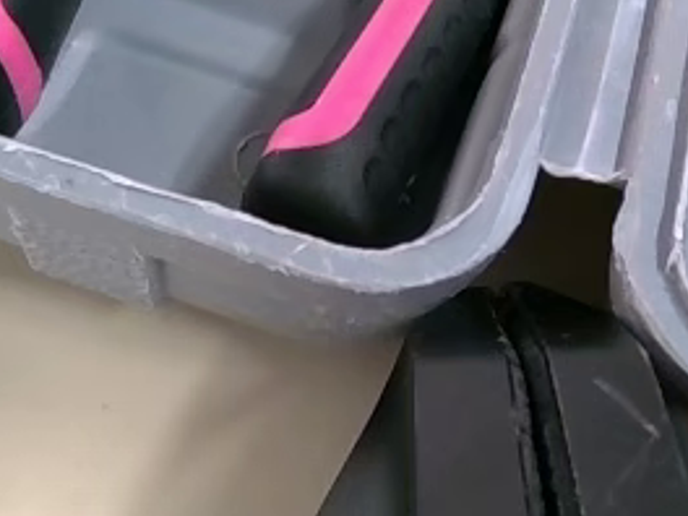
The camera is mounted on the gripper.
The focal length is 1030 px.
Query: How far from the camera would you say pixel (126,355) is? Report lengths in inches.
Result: 3.8
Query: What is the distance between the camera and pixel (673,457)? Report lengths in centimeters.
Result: 6.6
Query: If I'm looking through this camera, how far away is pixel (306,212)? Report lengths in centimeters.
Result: 8.6
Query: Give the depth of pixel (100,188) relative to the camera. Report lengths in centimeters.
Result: 8.2
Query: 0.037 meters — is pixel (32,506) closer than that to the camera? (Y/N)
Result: N.
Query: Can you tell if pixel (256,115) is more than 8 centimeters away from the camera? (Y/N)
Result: Y.
